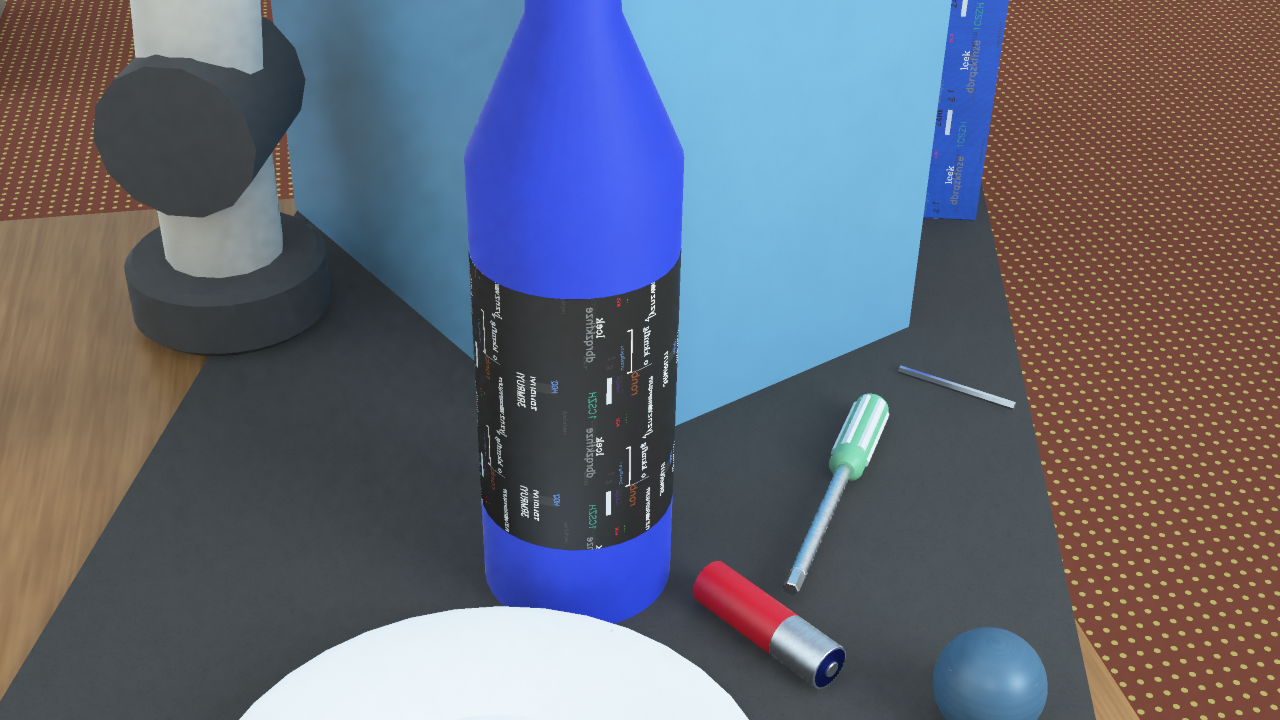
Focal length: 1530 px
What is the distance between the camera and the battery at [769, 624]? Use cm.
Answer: Roughly 58.0 cm.
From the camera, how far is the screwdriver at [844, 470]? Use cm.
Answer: Roughly 66.9 cm.
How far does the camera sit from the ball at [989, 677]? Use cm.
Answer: Roughly 53.1 cm.
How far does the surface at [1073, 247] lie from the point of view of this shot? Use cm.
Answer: Roughly 254.7 cm.
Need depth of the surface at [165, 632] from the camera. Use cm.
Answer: Roughly 59.4 cm.
